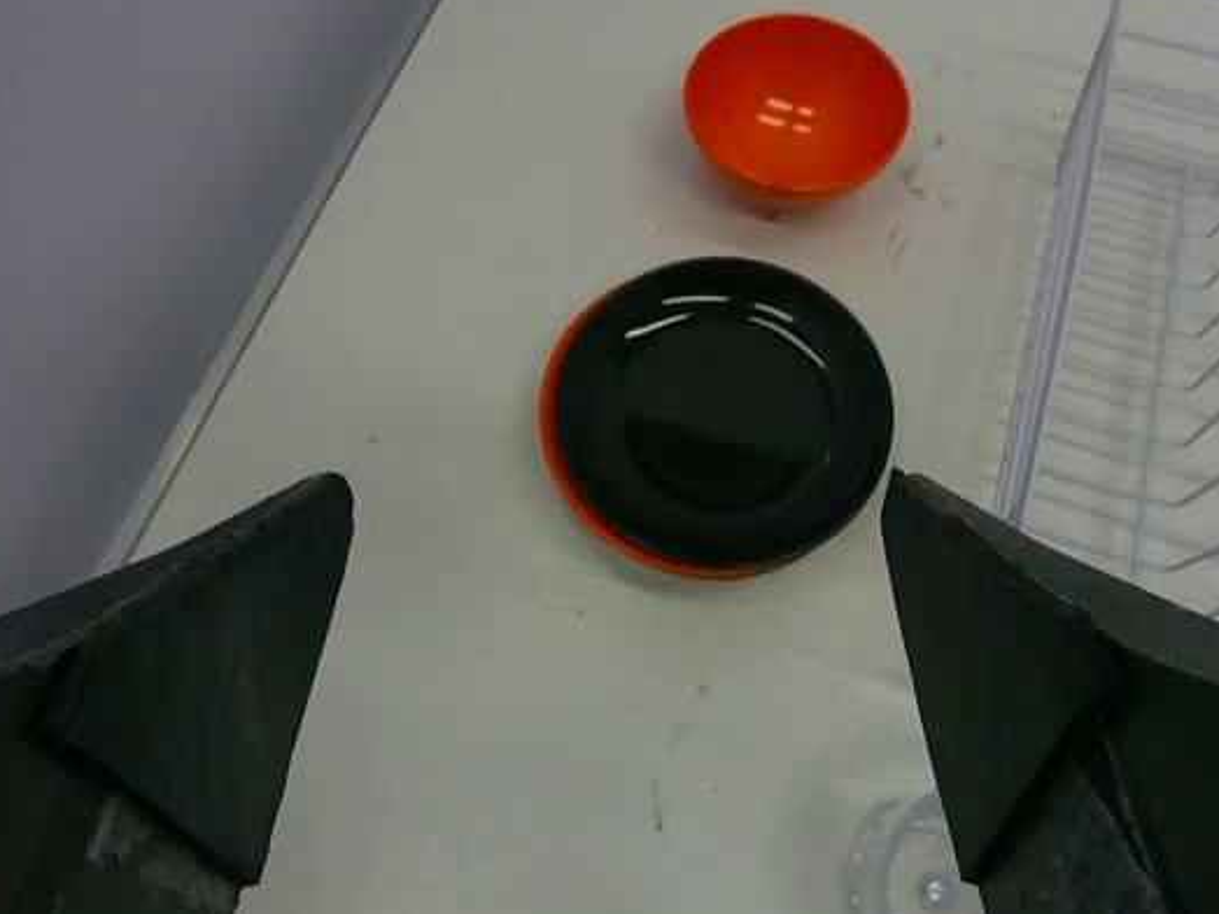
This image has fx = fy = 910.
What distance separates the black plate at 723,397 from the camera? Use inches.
16.5 inches
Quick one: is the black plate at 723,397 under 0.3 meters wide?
yes
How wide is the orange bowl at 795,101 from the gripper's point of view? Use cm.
11.2 centimeters
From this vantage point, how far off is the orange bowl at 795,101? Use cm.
48.4 centimeters
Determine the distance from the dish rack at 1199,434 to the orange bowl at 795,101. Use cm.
26.2 centimeters
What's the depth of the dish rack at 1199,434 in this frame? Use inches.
17.1 inches
